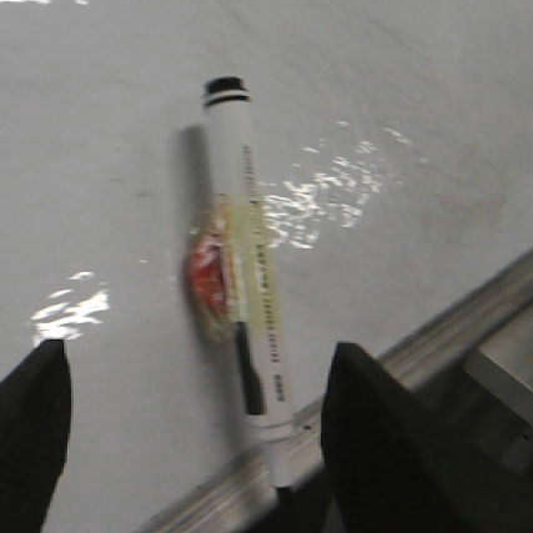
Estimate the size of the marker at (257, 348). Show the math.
Physical span ≈ 13.5 cm
Endpoints: (221, 77), (278, 499)
Span in pixels = √((278 - 221)² + (499 - 77)²) = 426 px
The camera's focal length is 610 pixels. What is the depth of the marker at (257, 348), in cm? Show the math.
Depth = focal length · physical span / span in pixels = 610 · 13.5 / 426 = 19.3 cm
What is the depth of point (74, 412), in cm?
18.6
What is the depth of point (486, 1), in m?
0.321
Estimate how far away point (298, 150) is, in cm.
24.4
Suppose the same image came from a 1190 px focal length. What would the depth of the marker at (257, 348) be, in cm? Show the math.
Depth = focal length · physical span / span in pixels = 1190 · 13.5 / 426 = 37.7 cm
